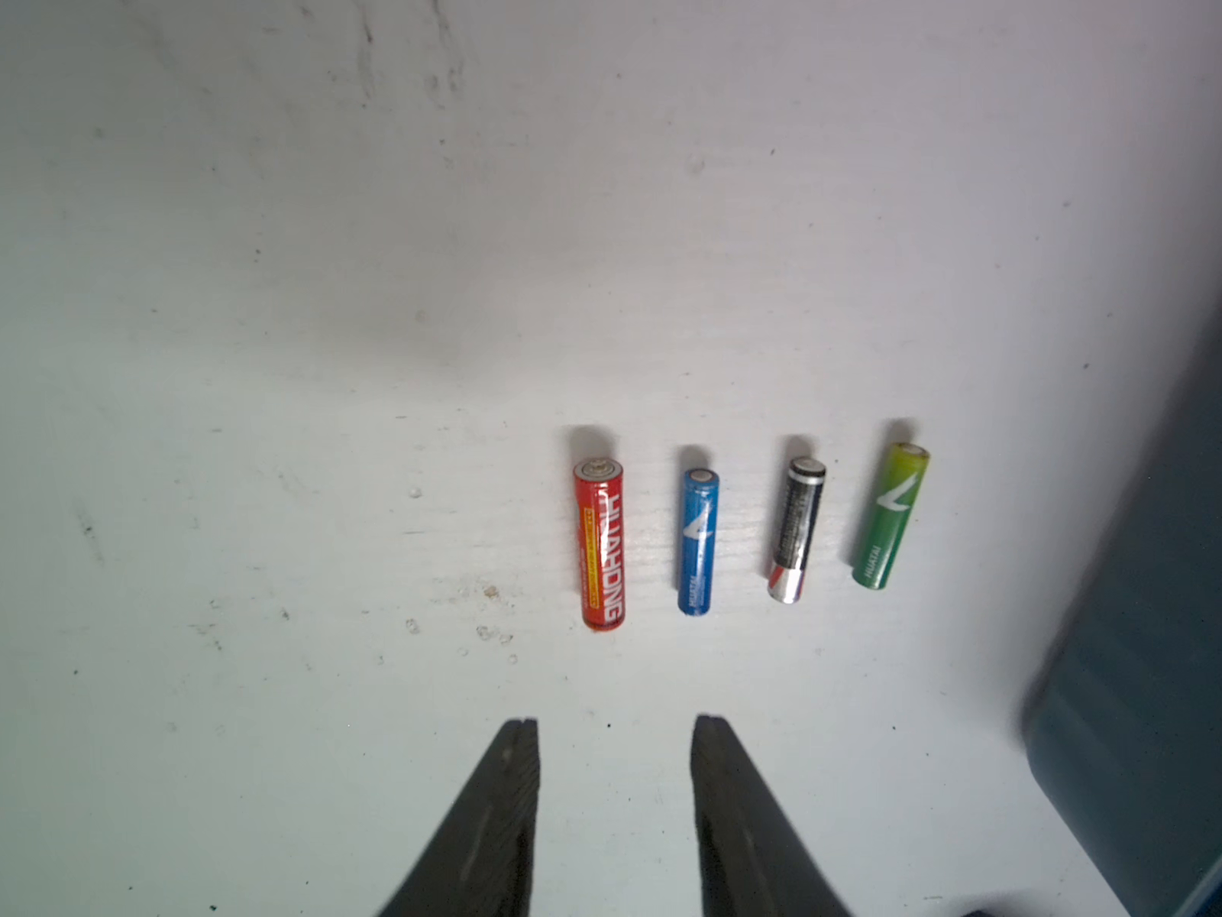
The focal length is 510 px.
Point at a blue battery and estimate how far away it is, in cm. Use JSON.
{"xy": [701, 482], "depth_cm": 14.1}
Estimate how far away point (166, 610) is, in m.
0.150
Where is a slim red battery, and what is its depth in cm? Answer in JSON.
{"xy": [599, 472], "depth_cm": 13.6}
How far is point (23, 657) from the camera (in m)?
0.152
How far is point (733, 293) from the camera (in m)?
0.129
